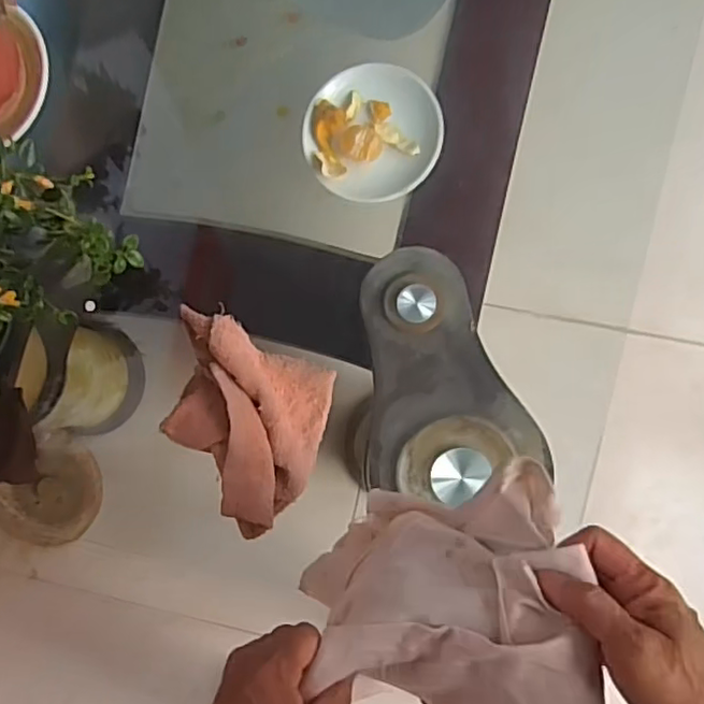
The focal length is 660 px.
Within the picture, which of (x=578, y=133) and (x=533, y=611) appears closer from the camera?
(x=533, y=611)

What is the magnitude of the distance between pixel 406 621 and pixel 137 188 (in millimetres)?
690

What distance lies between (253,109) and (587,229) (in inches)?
22.32

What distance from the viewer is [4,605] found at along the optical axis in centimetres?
106.2

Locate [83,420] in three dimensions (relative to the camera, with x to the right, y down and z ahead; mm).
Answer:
(-393, 100, 901)

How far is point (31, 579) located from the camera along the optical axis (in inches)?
41.67

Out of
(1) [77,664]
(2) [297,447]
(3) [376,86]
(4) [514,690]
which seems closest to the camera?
(4) [514,690]

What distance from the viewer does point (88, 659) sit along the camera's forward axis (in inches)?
40.69

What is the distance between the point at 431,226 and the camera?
86.9cm

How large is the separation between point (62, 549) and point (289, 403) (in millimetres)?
682

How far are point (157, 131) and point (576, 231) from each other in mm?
666

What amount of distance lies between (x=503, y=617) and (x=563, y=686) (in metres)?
0.044

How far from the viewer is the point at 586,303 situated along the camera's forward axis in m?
1.148

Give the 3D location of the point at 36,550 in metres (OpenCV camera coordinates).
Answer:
(-0.559, 0.351, 1.059)

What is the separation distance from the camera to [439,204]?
868 millimetres

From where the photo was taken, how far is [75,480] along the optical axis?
1.055 m

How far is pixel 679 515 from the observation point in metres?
1.184

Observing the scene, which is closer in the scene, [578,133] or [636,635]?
[636,635]

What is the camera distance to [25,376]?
0.754 m

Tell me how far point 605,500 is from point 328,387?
77.7 cm

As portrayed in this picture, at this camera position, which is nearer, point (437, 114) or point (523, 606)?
point (523, 606)

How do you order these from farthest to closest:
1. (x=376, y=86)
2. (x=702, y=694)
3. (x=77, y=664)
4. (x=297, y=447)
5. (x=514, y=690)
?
(x=77, y=664) > (x=376, y=86) > (x=297, y=447) > (x=514, y=690) > (x=702, y=694)

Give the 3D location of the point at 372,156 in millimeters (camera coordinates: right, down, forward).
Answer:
(16, -233, 841)
